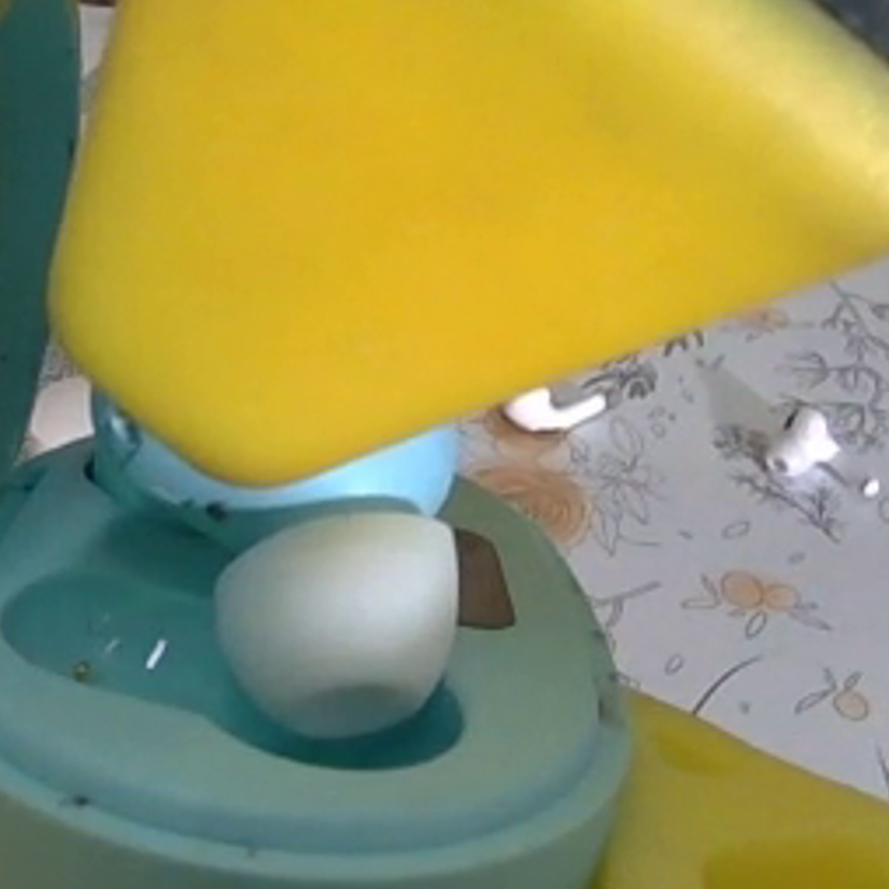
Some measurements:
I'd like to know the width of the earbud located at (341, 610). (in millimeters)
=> About 12 millimeters.
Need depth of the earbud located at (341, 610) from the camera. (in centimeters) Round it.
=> It's roughly 6 centimeters from the lens.
